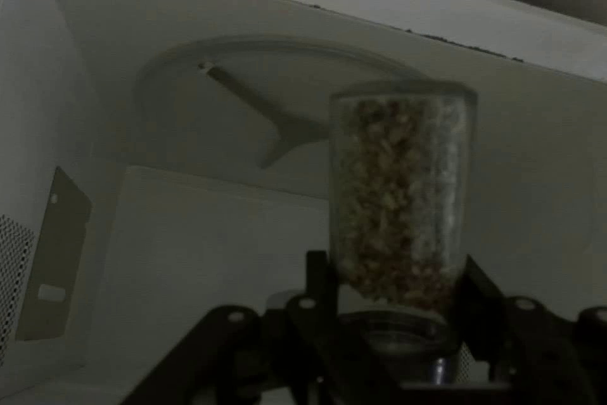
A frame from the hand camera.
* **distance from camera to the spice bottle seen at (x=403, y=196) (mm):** 130
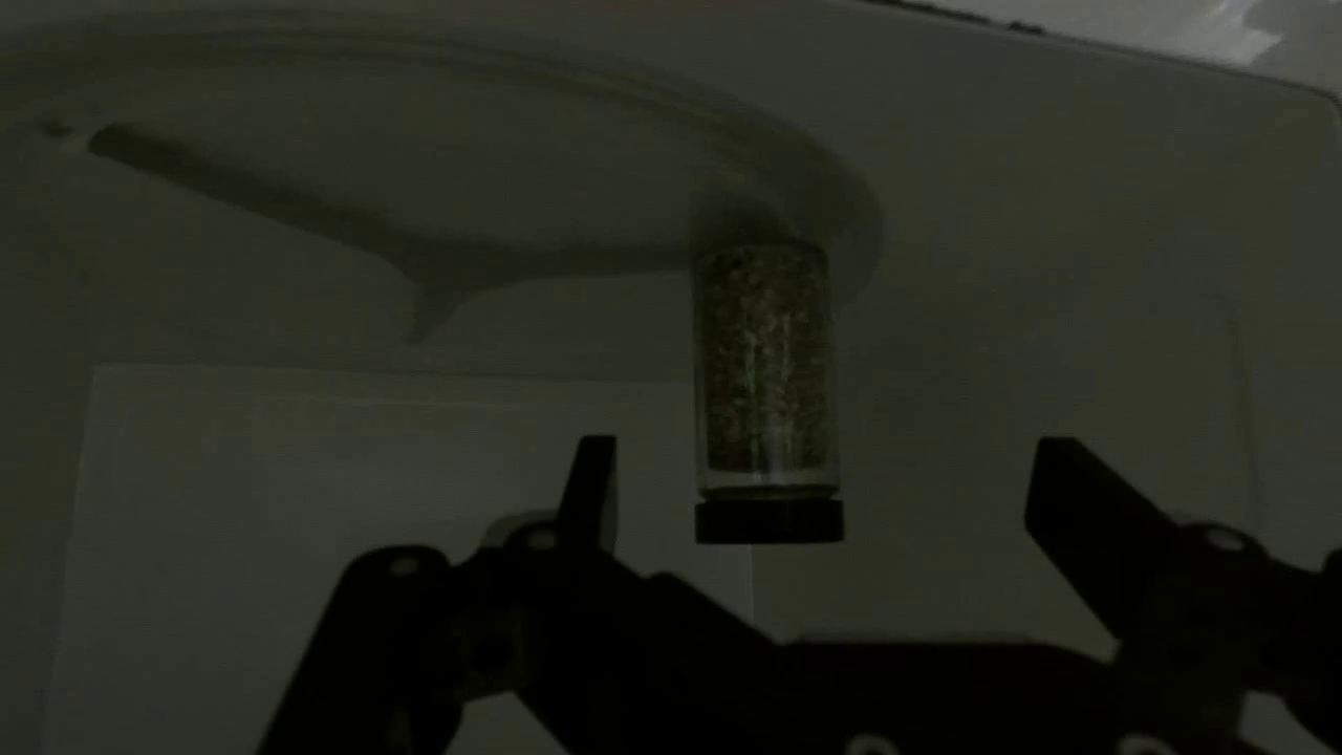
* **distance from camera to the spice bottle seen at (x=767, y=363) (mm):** 219
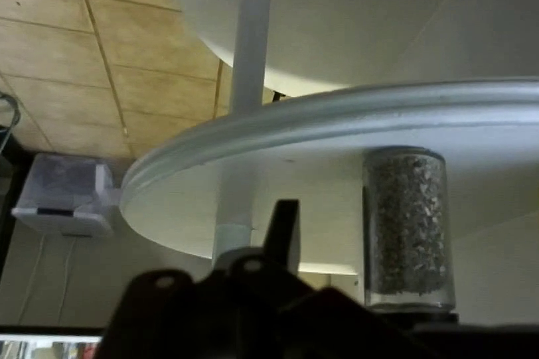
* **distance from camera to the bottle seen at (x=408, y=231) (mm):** 228
